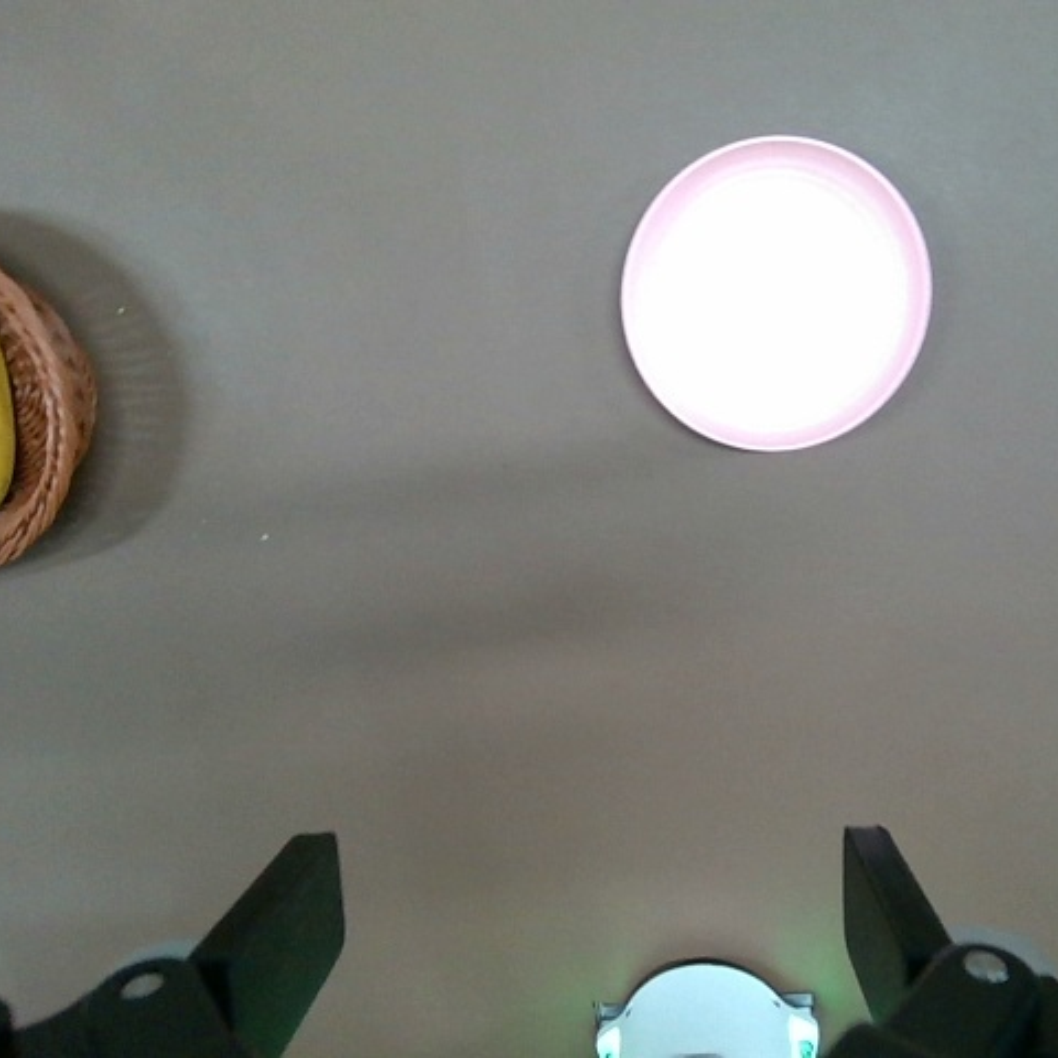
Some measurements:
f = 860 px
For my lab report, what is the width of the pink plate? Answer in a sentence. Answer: I'd say 197 mm.
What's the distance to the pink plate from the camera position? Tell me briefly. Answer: About 555 mm from the camera.
